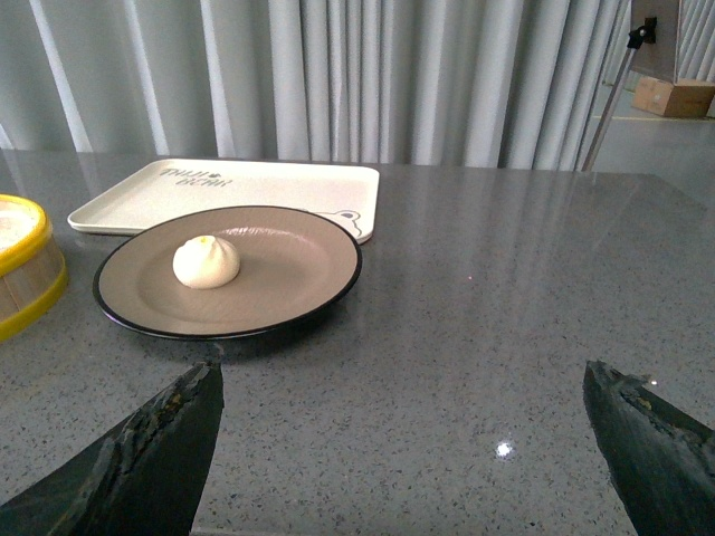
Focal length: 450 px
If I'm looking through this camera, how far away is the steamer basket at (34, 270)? 14.9 inches.
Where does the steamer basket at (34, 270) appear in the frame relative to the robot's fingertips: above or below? Above.
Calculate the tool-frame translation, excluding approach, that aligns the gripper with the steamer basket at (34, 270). 11.3 inches left, 4.6 inches down.
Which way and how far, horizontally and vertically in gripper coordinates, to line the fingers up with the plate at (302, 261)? 2.5 inches left, 5.3 inches down.
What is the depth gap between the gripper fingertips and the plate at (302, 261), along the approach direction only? 11.8 inches.
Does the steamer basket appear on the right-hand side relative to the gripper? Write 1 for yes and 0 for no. 0
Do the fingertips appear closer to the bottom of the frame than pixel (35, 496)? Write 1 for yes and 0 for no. 0.
